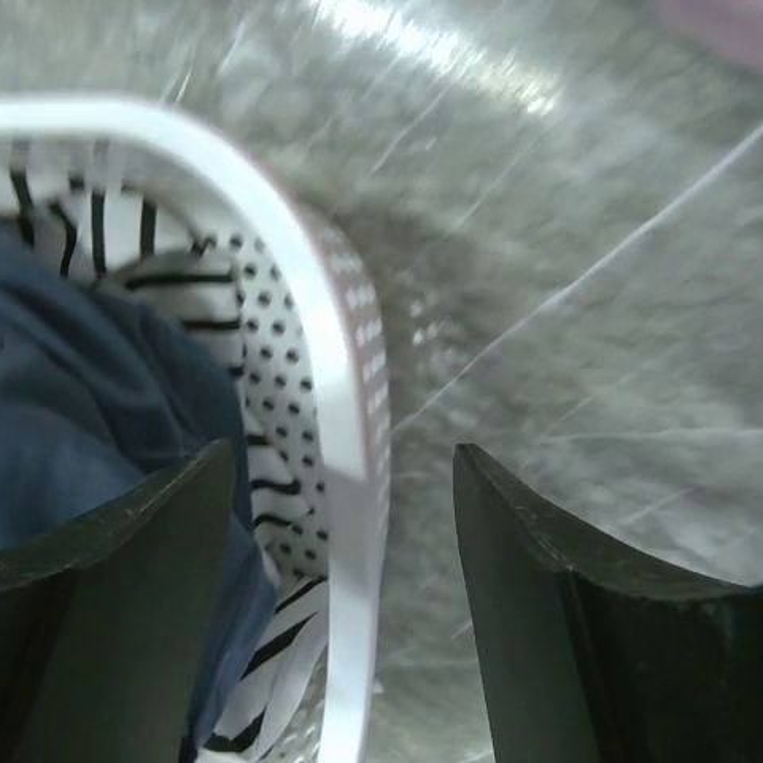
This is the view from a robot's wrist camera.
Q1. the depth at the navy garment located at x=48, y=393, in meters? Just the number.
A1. 0.171

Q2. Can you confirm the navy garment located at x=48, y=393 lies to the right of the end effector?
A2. no

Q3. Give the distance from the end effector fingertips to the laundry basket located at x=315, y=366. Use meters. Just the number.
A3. 0.022

